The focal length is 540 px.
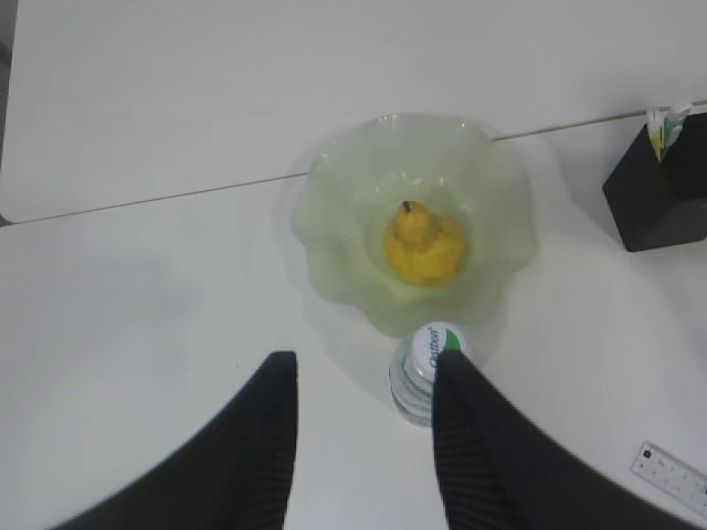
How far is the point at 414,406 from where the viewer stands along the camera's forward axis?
376 mm

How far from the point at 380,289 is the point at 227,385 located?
0.165 meters

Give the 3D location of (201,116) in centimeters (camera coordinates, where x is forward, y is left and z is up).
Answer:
(61.6, 17.2, 14.7)

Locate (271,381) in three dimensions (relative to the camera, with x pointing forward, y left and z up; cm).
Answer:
(10.1, 1.5, -2.5)

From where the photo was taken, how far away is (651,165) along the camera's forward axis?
443mm

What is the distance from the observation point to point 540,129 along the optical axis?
0.571 metres

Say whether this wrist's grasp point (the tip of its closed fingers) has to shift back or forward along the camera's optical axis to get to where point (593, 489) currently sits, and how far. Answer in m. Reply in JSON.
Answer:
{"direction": "back", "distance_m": 0.051}

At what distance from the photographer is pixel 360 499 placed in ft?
1.467

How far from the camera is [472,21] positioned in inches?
24.95

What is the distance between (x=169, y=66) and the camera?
2.124ft

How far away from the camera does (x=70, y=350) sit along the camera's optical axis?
1.706ft

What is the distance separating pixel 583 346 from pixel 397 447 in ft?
0.609

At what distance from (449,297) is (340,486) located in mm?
187

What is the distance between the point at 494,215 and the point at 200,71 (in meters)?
0.382

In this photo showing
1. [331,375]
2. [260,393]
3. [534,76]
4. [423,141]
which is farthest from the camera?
[534,76]

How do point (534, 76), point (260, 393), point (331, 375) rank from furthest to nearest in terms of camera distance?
1. point (534, 76)
2. point (331, 375)
3. point (260, 393)

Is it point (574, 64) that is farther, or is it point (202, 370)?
point (574, 64)

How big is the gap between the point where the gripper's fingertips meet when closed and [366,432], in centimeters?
37.0

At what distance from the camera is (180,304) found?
529mm

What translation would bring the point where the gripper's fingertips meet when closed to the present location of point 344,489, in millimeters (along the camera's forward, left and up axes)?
(331, 10, -169)

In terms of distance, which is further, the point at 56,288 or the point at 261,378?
the point at 56,288

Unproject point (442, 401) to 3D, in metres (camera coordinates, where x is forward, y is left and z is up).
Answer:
(0.108, -0.017, -0.031)

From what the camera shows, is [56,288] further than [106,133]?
No

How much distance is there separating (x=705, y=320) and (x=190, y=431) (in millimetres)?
461

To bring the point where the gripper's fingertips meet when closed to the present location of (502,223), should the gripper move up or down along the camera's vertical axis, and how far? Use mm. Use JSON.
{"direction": "up", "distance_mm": 53}

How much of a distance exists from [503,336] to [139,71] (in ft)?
1.669

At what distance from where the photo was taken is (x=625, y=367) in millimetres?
470
